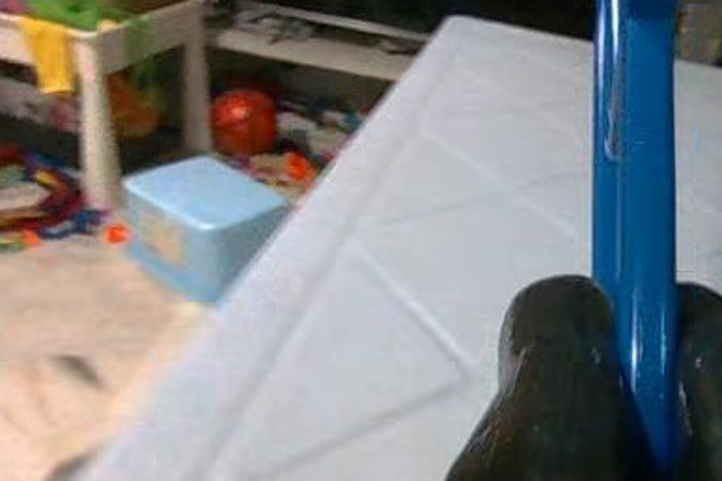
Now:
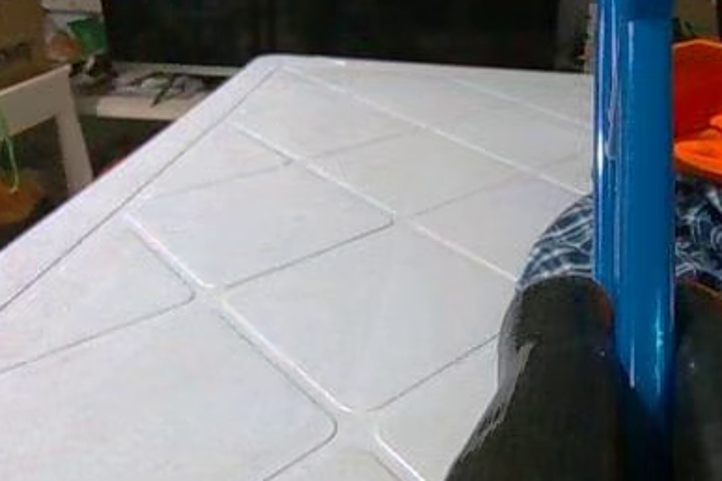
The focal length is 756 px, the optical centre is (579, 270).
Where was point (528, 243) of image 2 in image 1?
[709, 189]
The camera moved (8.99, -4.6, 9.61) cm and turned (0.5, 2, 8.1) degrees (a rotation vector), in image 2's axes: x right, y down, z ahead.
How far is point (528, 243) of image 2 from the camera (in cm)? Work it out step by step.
Same point in image 1: (709, 189)
Lens distortion: small
Without the rotation = (709, 189) rotated by (-0.5, -2, -8.1) degrees = (670, 181)
Parallax in x = 670 − 528 = 142 px
Pixels from centre = 670 − 579 = 91 px
Depth = (focal length × move right − pixels from centre × move ahead) ÷ parallax = (756 × 8.99 − 91 × 9.61) ÷ 142 = (6796.44 − 874.51) ÷ 142 = 5921.93 ÷ 142 = 41.7 cm
